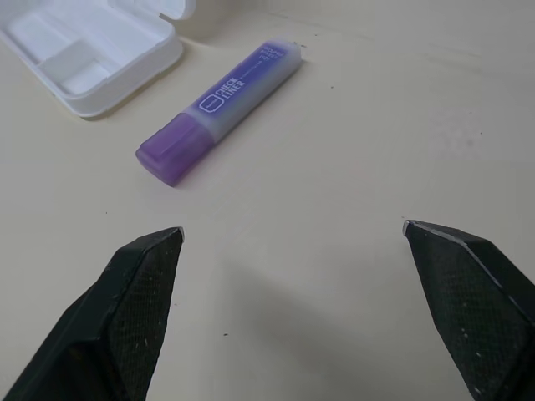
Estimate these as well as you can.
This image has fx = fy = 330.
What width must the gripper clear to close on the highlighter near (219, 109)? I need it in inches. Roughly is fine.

1 inch

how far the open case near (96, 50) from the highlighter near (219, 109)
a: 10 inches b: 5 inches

b

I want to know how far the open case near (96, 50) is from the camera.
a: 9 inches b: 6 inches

a

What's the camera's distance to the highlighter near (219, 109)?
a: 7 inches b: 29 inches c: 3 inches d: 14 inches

a

